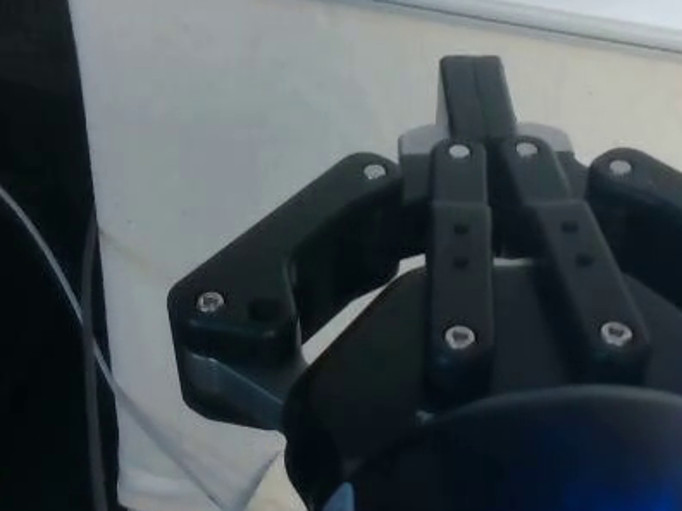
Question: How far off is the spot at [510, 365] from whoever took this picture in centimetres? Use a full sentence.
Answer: Measured from the camera, the spot at [510, 365] is 14.2 cm away.

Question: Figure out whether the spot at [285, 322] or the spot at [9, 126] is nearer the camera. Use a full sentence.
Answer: From the camera's viewpoint, the closer of the spot at [9, 126] and the spot at [285, 322] is the spot at [285, 322].

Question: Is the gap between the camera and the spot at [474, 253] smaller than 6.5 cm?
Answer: nope

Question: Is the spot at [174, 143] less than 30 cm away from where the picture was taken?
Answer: nope

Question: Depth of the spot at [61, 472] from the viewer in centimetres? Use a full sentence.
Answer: The camera is separated from the spot at [61, 472] by 110.3 cm.

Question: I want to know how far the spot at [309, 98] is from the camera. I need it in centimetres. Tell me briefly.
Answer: The depth of the spot at [309, 98] is 57.4 cm.

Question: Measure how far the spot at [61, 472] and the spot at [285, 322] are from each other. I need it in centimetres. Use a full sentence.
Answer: A straight line from the spot at [61, 472] to the spot at [285, 322] would be 100.6 cm long.

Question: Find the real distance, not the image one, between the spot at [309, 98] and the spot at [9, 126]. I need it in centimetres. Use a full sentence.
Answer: The 3D distance between the spot at [309, 98] and the spot at [9, 126] comes to 125.1 cm.

